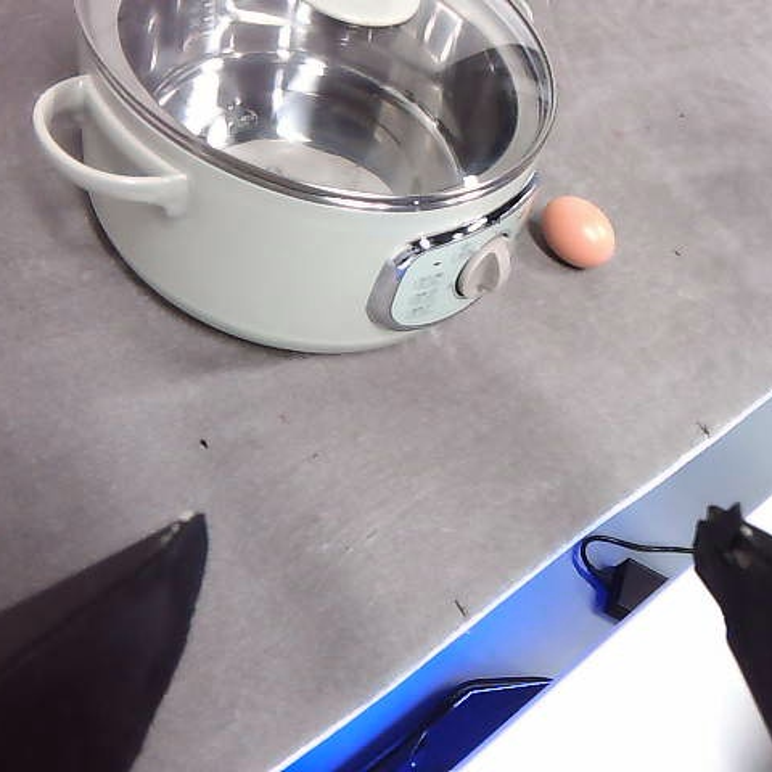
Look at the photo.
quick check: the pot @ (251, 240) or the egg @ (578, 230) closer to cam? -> the pot
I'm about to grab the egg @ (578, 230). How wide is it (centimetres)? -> 6.3cm
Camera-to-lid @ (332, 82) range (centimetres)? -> 47.3cm
